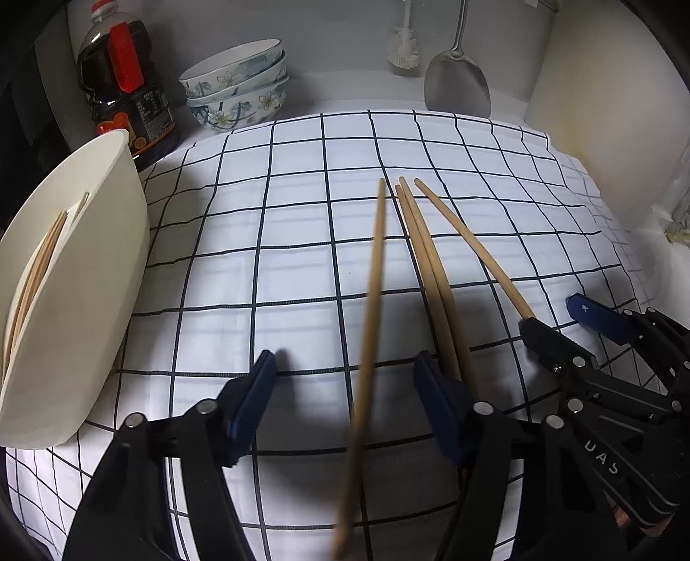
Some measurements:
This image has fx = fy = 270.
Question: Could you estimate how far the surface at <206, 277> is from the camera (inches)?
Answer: Looks like 5.9 in.

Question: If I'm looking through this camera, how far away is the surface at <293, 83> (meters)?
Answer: It's 0.275 m away.

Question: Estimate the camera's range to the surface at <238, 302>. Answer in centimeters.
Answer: 14.3 cm from the camera.

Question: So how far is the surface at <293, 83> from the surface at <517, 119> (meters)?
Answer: Just about 0.386 m.

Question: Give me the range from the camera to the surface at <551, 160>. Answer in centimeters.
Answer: That's 22.6 cm.

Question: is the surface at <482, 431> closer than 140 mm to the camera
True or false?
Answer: true

